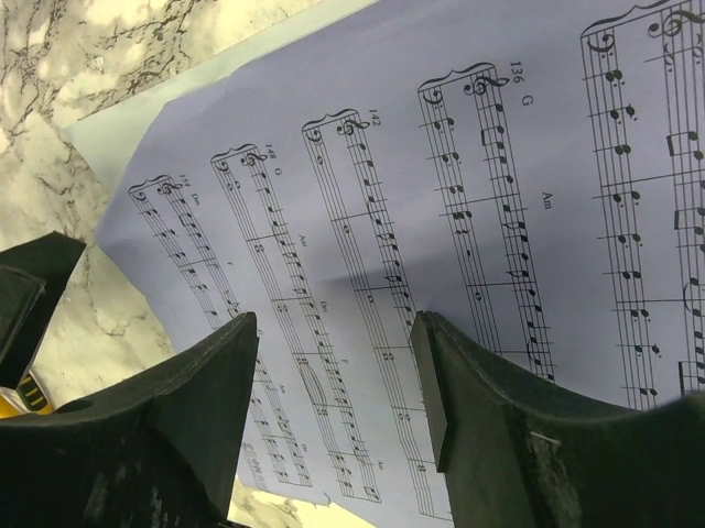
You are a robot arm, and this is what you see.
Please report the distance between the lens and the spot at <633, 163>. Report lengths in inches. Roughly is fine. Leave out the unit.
4

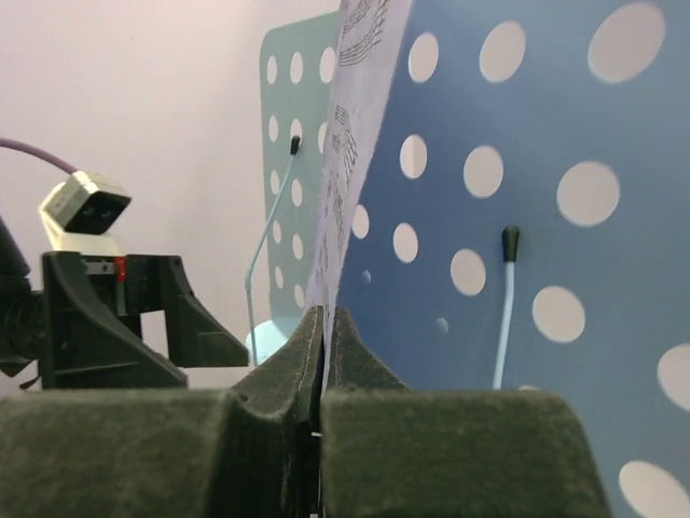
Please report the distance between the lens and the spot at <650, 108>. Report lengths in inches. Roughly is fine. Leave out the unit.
5

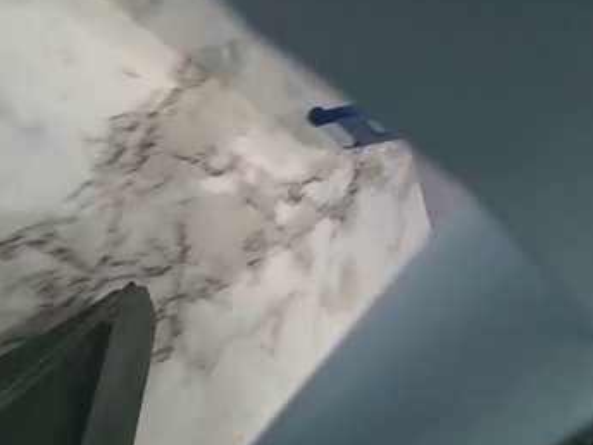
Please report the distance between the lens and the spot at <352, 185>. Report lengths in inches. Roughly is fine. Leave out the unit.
12

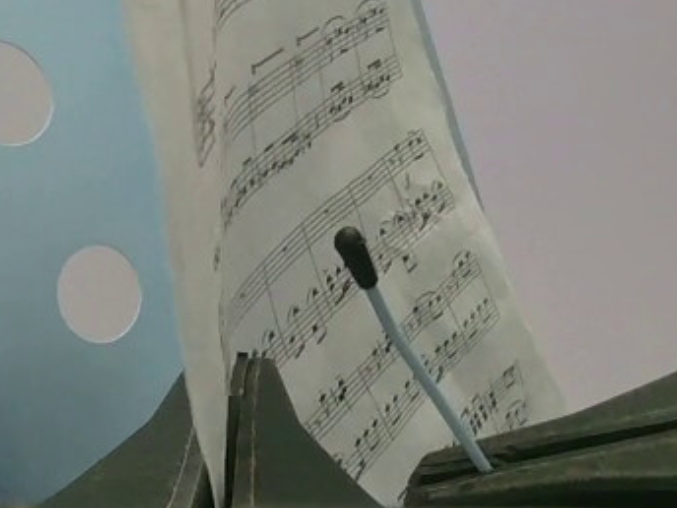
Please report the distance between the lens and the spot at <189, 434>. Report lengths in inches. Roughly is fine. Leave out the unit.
4

